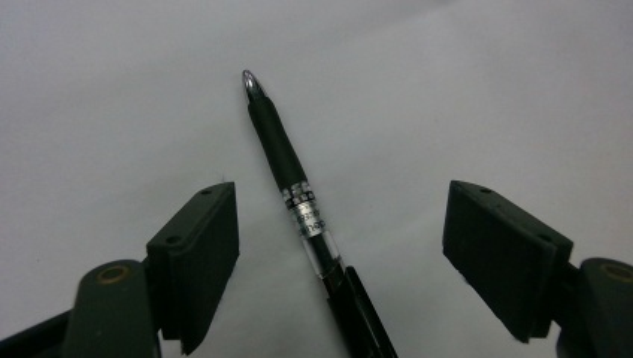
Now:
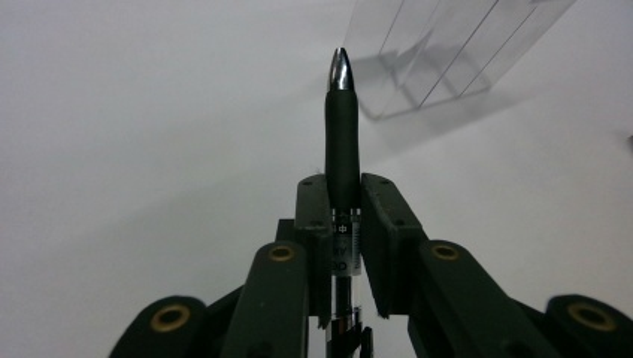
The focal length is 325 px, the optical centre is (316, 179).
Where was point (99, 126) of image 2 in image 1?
out of view
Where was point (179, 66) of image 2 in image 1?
out of view
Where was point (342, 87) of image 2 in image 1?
moved
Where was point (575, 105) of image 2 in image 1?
out of view
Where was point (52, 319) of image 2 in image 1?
[34, 199]
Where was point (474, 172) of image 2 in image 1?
[554, 27]
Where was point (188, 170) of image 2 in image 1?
[173, 33]
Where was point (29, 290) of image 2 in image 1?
[5, 168]
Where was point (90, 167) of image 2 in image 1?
[56, 32]
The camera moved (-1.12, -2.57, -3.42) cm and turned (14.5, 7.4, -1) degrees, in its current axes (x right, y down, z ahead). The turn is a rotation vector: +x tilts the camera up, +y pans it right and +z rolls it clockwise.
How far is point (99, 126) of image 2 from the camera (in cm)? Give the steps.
In image 1: out of view, so can't triangulate
Depth by eye ≈ 18.5 cm
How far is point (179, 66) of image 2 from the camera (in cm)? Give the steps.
In image 1: out of view, so can't triangulate
Depth by eye ≈ 21.9 cm
